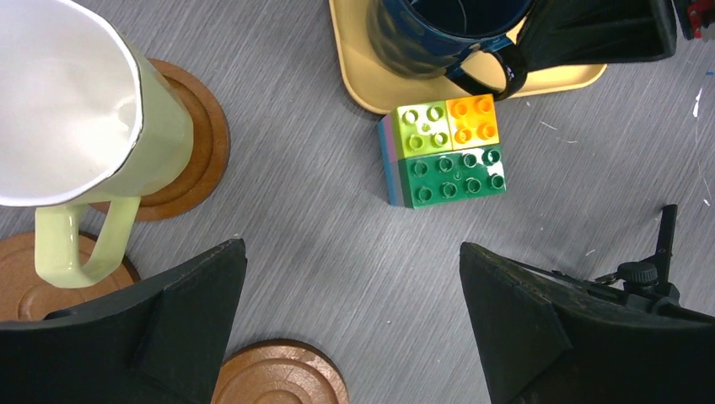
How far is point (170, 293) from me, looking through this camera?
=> about 9.1 centimetres
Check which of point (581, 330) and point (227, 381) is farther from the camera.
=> point (227, 381)
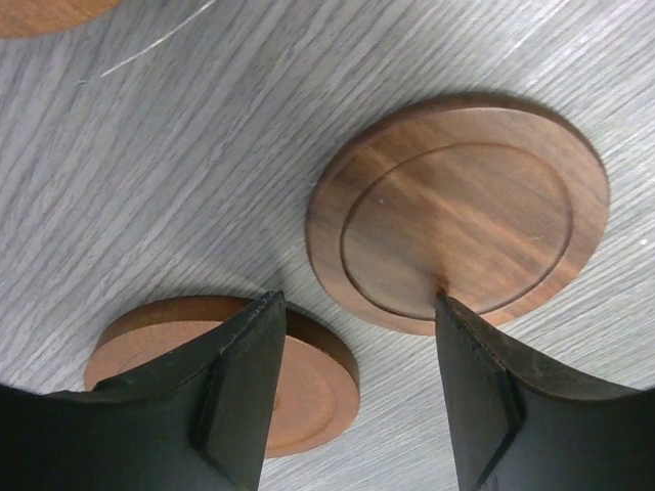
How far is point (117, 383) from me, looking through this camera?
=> about 7.7 centimetres
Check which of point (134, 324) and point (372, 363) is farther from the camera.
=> point (372, 363)
